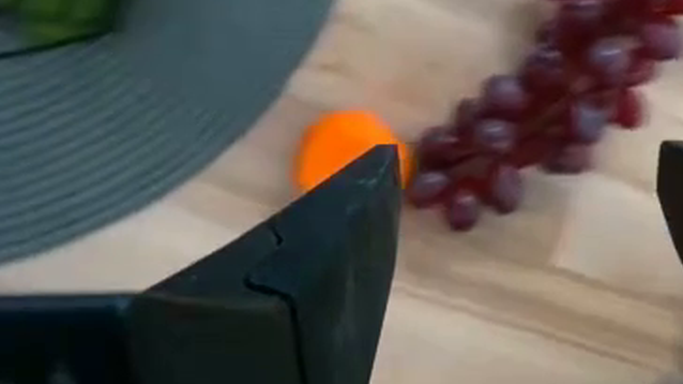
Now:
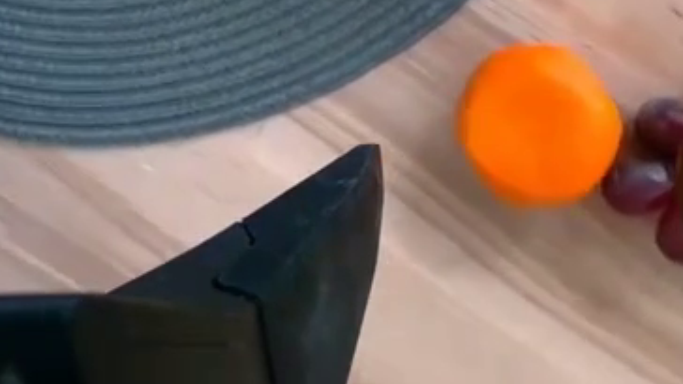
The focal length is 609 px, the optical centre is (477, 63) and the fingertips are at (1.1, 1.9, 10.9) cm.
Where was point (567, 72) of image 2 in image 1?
[364, 123]
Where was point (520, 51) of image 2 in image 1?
[329, 118]
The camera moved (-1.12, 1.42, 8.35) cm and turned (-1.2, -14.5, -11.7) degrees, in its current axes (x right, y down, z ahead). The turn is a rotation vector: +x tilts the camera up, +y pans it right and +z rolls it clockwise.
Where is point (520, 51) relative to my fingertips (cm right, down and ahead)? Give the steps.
Match in image 1: (329, 118)
Lens distortion: small
Without the rotation = (329, 118) rotated by (1.2, 14.5, 11.7) degrees = (479, 89)
Parallax in x = 479 − 520 = -41 px
Pixels from centre = 479 − 477 = 2 px
Depth = (focal length × move right − pixels from centre × move ahead) / parallax = (609 × (-1.12) − 2 × 8.35) / (-41) = (-682.08 − 16.7) / (-41) = -698.78 / (-41) = 17.0 cm
Right of the camera = (x − centre x) × depth / focal length = (520 − 477) × 17.0 / 609 = 1.2 cm
Down from the camera = (y − centre y) × depth / focal length = (51 − 63) × 17.0 / 609 = -0.3 cm
From the fingertips = (right, down, depth) − fingertips = (1.2, -0.3, 17.0) − (1.1, 1.9, 10.9) = (0.1, -2.2, 6.1) cm
Is that point where the fingertips would close? no
